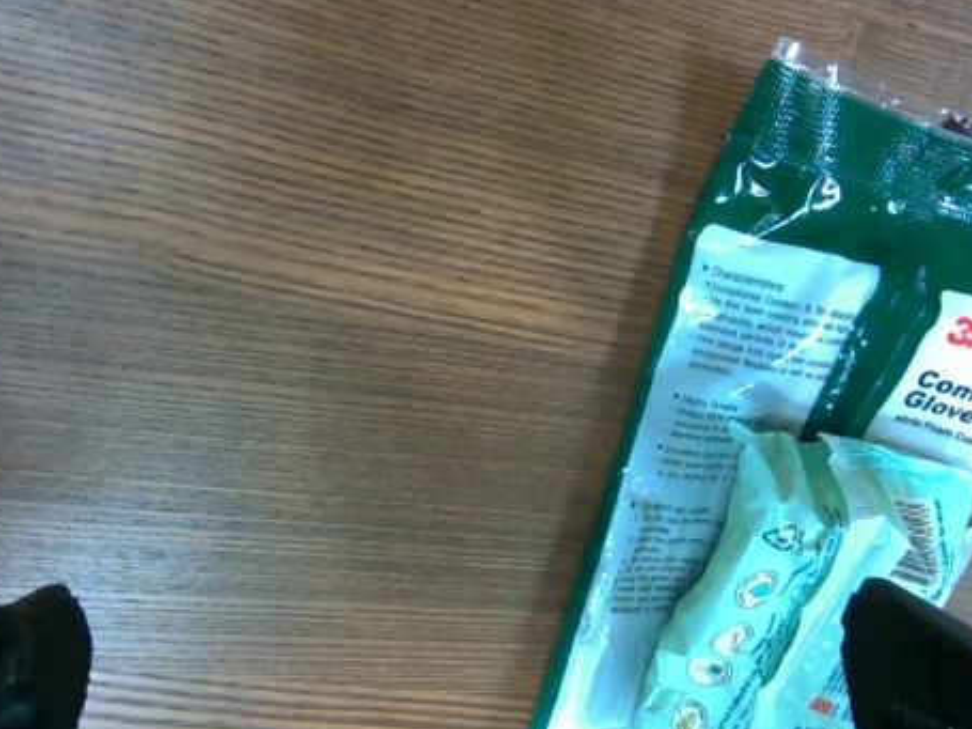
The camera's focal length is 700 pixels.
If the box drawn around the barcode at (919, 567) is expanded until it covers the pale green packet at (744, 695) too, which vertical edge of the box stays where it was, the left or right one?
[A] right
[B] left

A

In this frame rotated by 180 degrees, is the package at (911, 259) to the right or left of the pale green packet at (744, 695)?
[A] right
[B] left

B

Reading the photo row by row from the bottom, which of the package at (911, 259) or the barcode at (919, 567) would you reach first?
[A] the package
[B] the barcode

B

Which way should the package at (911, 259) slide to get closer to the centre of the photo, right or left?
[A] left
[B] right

A

